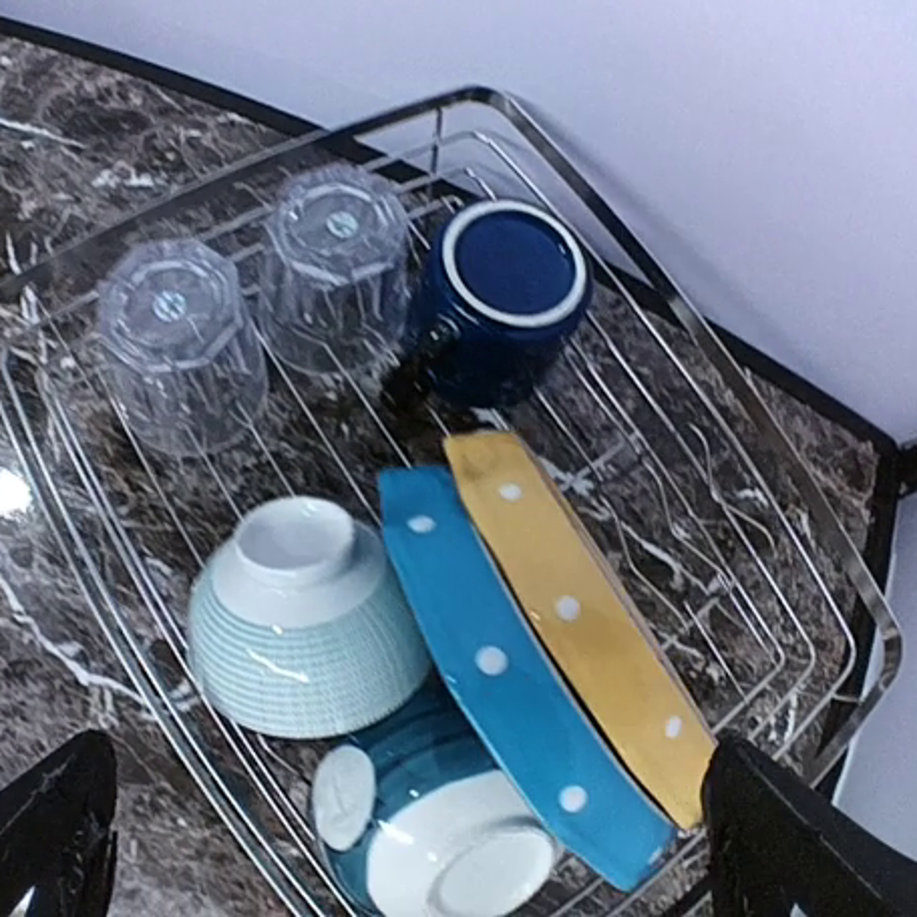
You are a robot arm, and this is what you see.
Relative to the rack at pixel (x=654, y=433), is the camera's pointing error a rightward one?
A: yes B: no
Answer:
B
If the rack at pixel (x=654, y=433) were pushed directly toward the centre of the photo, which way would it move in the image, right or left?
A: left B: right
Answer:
A
